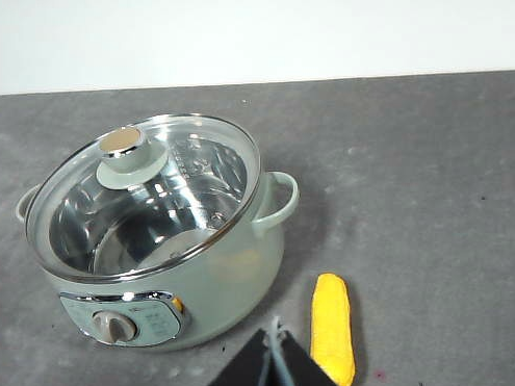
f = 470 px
Counting only the direction the gripper points, the corn at 332,328 is ahead of the jaw tips by 27.4 cm.
With respect to the gripper tips, the lateral displacement of the corn at 332,328 is 5.1 cm to the right.
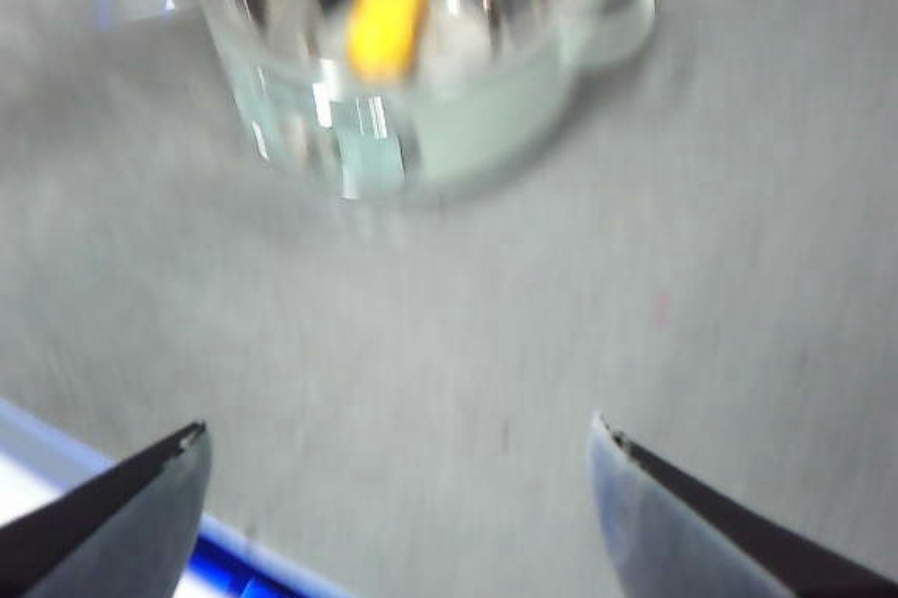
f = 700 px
Counting only the direction the gripper points, the pot at 494,105 is ahead of the jaw tips by 29.8 cm.
With respect to the gripper tips, the lateral displacement of the pot at 494,105 is 4.6 cm to the right.
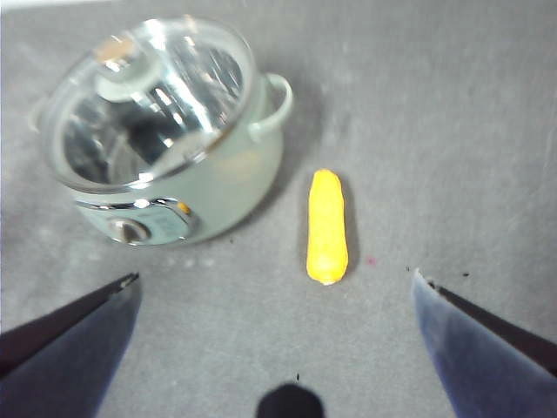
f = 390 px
Counting only the direction the gripper points, the corn at 326,226 is ahead of the jaw tips by 25.9 cm.
With respect to the gripper tips, the lateral displacement of the corn at 326,226 is 4.1 cm to the right.
